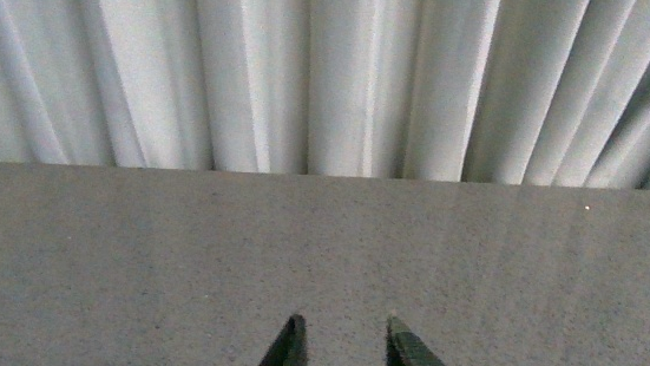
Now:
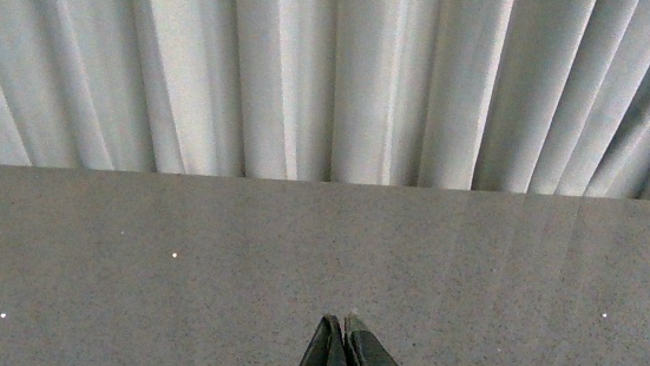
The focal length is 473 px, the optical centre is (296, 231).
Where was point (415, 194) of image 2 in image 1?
[399, 187]
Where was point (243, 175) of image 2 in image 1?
[211, 168]
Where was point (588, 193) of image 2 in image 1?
[588, 183]
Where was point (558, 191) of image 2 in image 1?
[556, 182]
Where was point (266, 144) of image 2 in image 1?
[234, 137]
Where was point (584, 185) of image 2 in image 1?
[584, 176]
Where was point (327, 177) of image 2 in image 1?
[303, 169]
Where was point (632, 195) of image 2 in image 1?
[637, 185]
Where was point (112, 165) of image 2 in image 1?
[67, 159]
